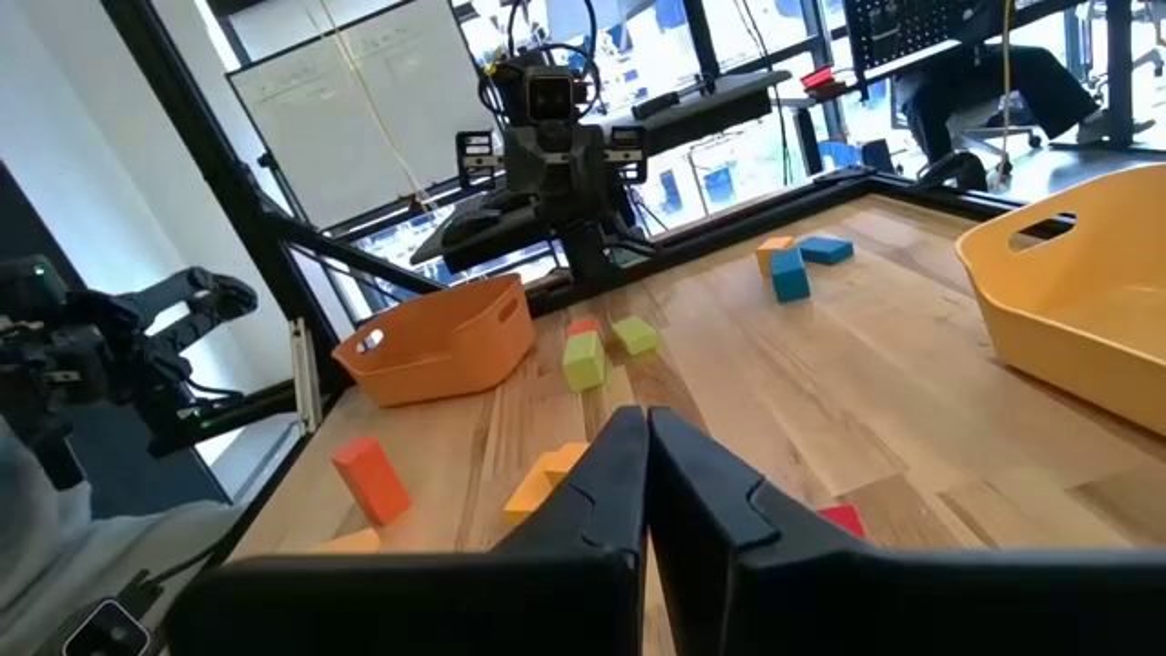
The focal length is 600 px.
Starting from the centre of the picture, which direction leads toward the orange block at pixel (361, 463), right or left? Left.
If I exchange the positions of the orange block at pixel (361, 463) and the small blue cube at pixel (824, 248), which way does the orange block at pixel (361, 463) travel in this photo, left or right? Right.
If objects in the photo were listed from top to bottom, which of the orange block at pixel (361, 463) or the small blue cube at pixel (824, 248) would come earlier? The small blue cube.
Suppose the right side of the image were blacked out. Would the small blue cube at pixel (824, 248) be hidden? Yes.
